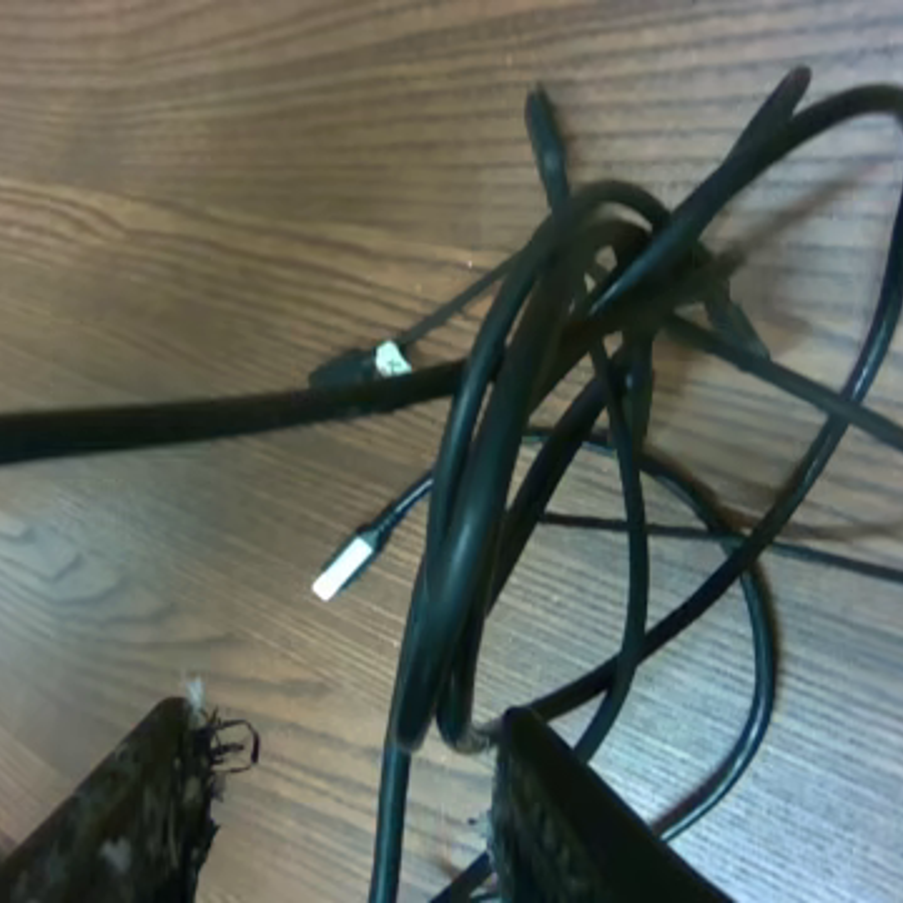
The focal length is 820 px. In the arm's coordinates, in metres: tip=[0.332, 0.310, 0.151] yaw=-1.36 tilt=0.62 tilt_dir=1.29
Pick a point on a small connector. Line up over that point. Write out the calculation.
Small connector: at (352, 560)
Going straight down, the gripper lands at: (667, 502)
Gap right in the picture ≈ -0.104 m
Gap up in the picture ≈ -0.034 m
Picture right, in the arm's axes = (cos(yaw), sin(yaw)) = (cos(-1.36), sin(-1.36)) = (0.209, -0.978)
Picture up, in the arm's axes = (-sin(yaw), cos(yaw)) = (0.978, 0.209)
Move = gap right × picture right + gap up × picture up = -0.104 × (0.209, -0.978) + (-0.034) × (0.978, 0.209) = (-0.055, 0.095) m
Goal = tip + move = (0.332, 0.310) + (-0.055, 0.095) = (0.277, 0.405) m
Length of the move = √((-0.055)² + 0.095²) = 0.110 m
Lined up to begin with (within 0.02 m)? 0.110 ≥ 0.02, so no
